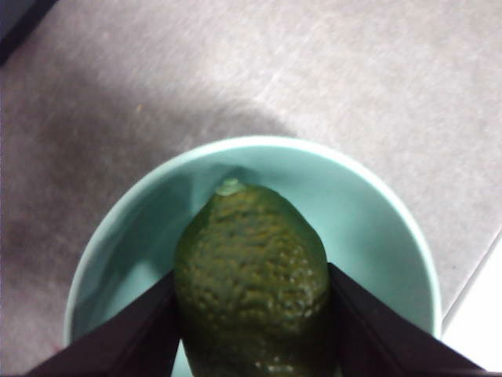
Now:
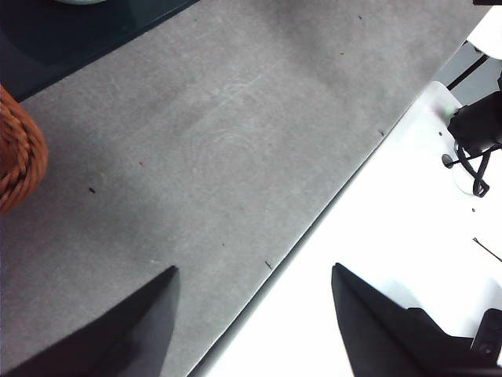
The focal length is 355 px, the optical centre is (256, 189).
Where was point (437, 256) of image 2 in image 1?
out of view
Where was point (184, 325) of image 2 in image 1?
out of view
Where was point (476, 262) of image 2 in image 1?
out of view
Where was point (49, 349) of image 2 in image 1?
on the gripper
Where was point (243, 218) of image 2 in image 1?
out of view
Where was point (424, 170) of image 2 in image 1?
out of view
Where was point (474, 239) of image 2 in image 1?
out of view
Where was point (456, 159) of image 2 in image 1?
out of view
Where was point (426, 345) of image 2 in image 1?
on the gripper
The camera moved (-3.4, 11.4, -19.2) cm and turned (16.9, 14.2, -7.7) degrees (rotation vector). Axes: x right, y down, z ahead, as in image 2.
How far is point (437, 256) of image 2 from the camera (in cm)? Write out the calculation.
Match in image 1: out of view, so can't triangulate
Estimated depth ~ 40.8 cm
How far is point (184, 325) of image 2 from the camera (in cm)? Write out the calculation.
Match in image 1: out of view, so can't triangulate
Estimated depth ~ 27.7 cm
